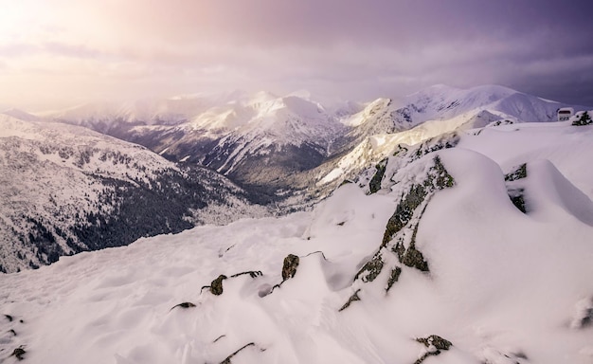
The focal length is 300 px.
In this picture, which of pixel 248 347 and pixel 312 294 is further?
pixel 312 294

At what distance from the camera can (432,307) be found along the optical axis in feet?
32.5

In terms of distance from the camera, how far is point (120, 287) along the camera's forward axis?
22.4m

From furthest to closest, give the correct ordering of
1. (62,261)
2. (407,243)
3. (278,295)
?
(62,261) > (278,295) > (407,243)

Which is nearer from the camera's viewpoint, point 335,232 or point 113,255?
point 335,232

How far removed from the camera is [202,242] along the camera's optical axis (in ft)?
103

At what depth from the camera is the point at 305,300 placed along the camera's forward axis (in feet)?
42.7

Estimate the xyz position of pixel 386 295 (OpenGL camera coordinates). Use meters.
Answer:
(3.33, -4.20, -11.27)

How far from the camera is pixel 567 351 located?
7.05 metres

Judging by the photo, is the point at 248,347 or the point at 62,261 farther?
the point at 62,261

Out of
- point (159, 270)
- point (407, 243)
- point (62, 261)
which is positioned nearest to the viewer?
point (407, 243)

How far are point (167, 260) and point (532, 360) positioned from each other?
26354 millimetres

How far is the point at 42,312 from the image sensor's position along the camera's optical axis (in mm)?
21438

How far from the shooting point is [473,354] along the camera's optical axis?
25.8ft

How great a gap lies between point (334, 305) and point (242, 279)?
6260 millimetres

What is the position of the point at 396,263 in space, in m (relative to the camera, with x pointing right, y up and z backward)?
(3.88, -3.15, -11.79)

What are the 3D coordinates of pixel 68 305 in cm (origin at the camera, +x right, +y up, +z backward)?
(-1601, -869, -2133)

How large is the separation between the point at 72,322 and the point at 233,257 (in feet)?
36.2

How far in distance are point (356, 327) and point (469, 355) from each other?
11.7ft

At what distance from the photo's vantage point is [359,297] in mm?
11484

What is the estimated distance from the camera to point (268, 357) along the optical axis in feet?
34.1

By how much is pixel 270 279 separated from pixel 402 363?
32.3 feet

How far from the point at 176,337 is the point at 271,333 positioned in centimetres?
504
